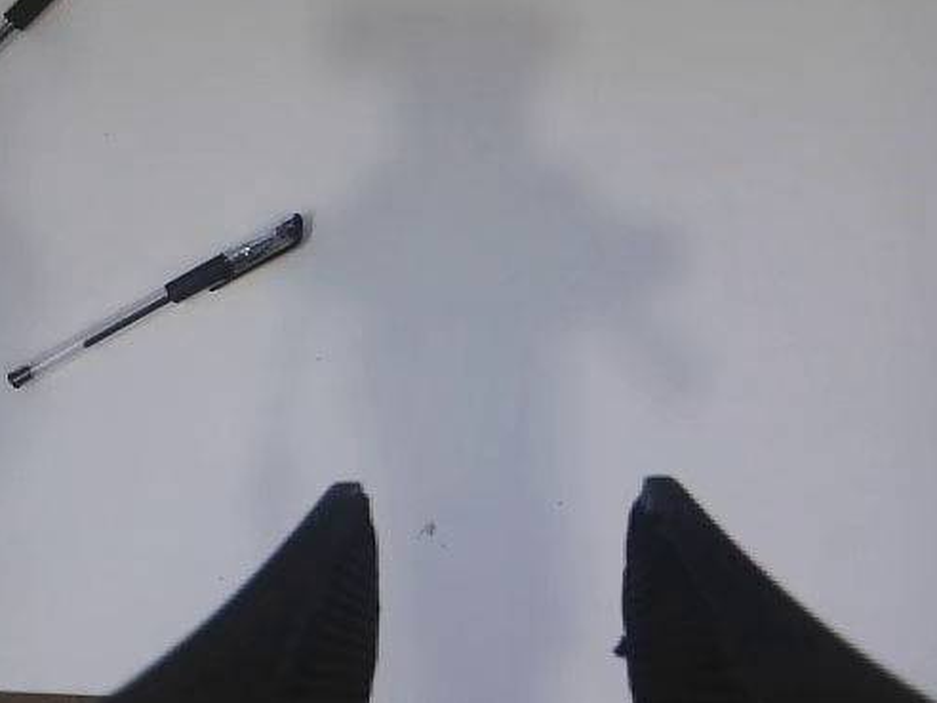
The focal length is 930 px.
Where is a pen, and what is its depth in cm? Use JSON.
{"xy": [214, 275], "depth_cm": 41.8}
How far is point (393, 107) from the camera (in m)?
0.426
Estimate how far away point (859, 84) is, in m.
0.398
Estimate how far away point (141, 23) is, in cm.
45.0
